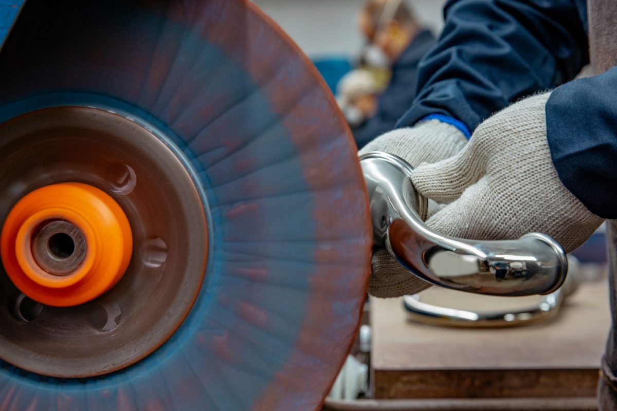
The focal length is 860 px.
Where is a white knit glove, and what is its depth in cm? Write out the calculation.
Position in the image: (506, 184)
Edge pixels: (415, 169), (600, 219)
Apparent size = √((600 - 415)² + (219 - 169)²) = 192 px
Real size ≈ 13.2 cm
Depth = focal length × real size / apparent size = 860 × 13.2 / 192 = 59.1 cm
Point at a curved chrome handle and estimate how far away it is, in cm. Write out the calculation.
Position in the image: (449, 251)
Edge pixels: (369, 198), (552, 290)
Apparent size = √((552 - 369)² + (290 - 198)²) = 205 px
Real size ≈ 12.9 cm
Depth = focal length × real size / apparent size = 860 × 12.9 / 205 = 54.1 cm
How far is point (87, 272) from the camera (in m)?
0.523
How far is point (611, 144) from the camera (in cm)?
54.9
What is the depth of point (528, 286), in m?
0.529
